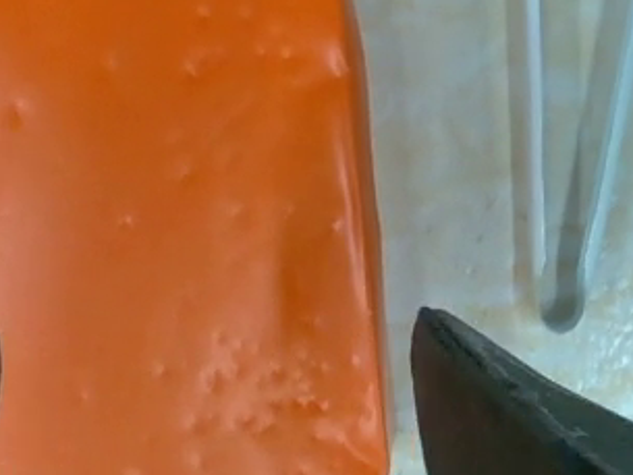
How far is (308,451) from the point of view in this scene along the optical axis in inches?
11.25

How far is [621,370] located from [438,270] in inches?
2.95

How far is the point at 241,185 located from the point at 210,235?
0.019m

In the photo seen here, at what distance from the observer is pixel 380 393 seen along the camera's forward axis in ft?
0.933

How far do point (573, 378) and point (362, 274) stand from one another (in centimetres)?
11.0

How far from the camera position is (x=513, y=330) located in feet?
1.144

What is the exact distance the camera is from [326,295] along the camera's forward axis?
0.284m

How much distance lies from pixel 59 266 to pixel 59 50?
7.3cm

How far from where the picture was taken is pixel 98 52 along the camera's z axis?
0.292m

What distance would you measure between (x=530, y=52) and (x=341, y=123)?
10.4 cm

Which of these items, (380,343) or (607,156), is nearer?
(380,343)

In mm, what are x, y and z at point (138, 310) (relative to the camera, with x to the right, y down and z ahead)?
(-59, 24, 292)

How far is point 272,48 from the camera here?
28.5cm

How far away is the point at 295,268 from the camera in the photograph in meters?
0.285

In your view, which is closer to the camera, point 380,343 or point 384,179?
point 380,343

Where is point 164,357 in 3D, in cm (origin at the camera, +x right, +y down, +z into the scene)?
(-5.0, 3.9, 29.1)

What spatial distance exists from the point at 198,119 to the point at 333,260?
0.063 metres

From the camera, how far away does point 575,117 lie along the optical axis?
0.347m

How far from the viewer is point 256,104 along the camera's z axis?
0.286 metres

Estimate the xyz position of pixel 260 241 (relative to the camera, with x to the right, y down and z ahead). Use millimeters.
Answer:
(-19, 1, 287)
